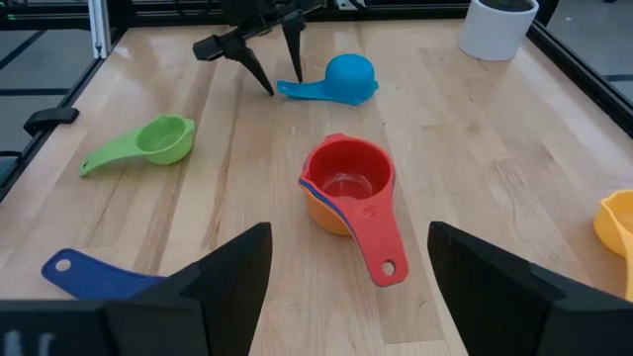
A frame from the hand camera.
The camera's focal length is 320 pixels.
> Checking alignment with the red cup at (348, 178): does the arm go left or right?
The red cup at (348, 178)? right.
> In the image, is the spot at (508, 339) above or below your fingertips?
In the image, the spot at (508, 339) is below the fingertips.
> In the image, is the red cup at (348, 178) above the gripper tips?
Yes.
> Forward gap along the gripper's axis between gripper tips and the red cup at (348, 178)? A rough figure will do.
Approximately 0.21 metres.
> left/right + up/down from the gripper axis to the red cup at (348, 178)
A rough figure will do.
Shift 0.02 metres to the right and 0.06 metres down.
